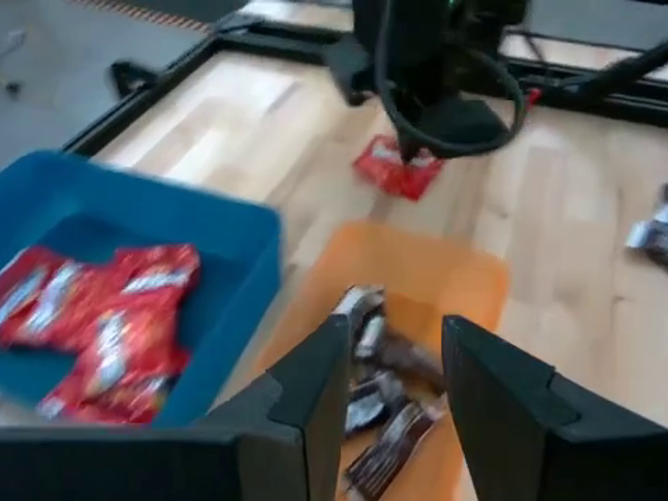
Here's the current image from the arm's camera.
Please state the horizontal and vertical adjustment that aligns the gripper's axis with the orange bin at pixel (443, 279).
To center the orange bin at pixel (443, 279) on the tool axis, the gripper moves 5.5 cm right and 7.9 cm down.
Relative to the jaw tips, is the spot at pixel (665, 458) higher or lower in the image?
The spot at pixel (665, 458) is lower in the image.
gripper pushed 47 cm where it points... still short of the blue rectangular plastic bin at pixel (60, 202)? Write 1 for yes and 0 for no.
0
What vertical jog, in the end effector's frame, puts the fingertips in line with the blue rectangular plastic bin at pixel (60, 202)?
For the arm to point straight at the blue rectangular plastic bin at pixel (60, 202), its up/down shift in the tool frame is 4.2 cm down.
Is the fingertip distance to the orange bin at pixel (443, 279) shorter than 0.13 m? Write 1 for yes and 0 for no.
0
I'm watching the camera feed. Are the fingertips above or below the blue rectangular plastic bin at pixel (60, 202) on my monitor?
In the picture, the fingertips are below the blue rectangular plastic bin at pixel (60, 202).
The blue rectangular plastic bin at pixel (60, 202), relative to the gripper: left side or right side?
Aligning the TCP with the blue rectangular plastic bin at pixel (60, 202) requires a shift to the left.
